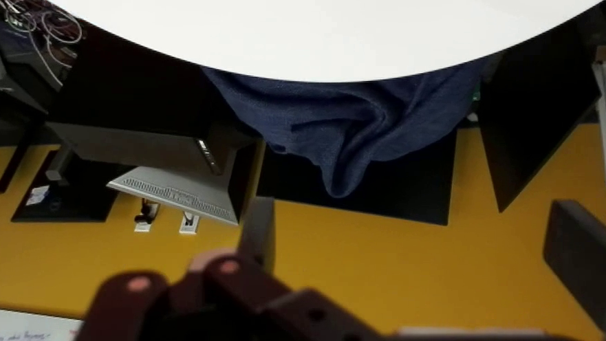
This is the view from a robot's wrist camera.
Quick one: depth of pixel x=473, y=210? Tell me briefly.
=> Relative to the camera, pixel x=473, y=210 sits at a depth of 1.40 m.
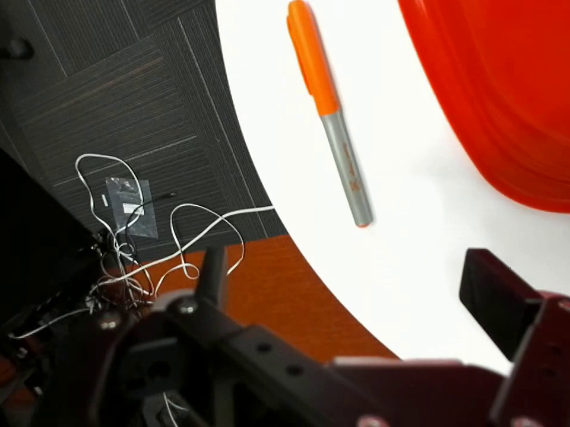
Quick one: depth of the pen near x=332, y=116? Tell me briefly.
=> Relative to the camera, the pen near x=332, y=116 sits at a depth of 0.26 m.
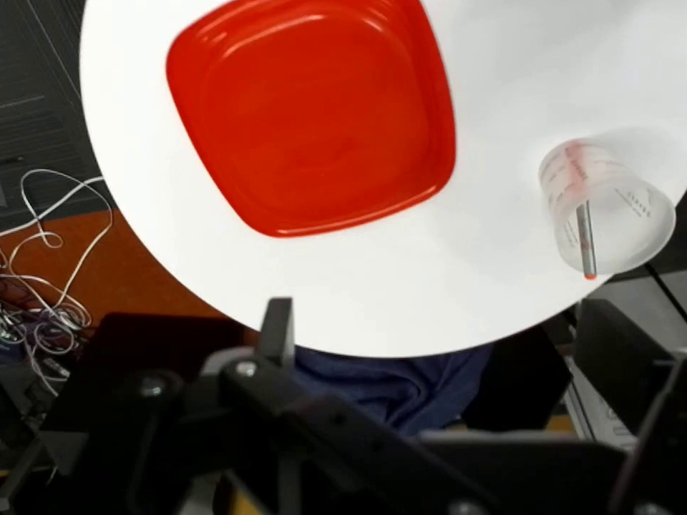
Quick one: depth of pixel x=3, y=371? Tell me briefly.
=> Relative to the camera, pixel x=3, y=371 sits at a depth of 1.97 m.
